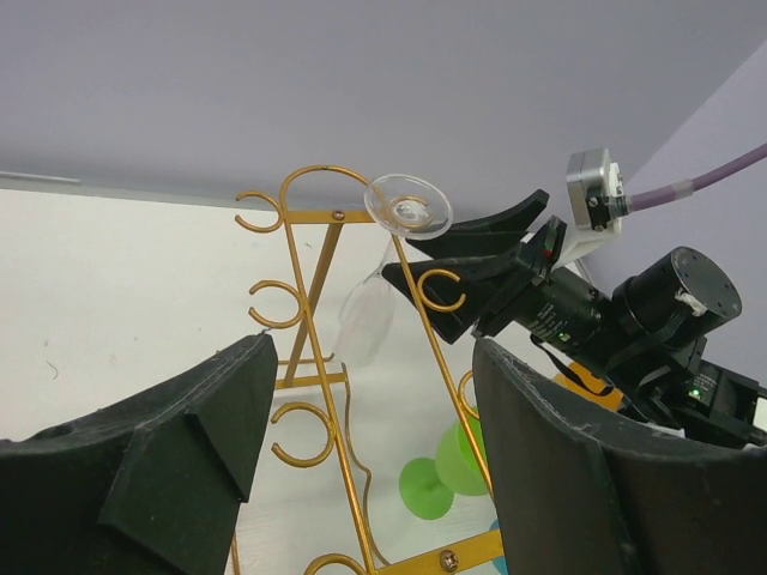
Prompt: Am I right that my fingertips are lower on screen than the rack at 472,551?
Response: No.

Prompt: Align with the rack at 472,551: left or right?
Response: Right.

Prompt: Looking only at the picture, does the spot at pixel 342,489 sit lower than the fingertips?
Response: Yes.

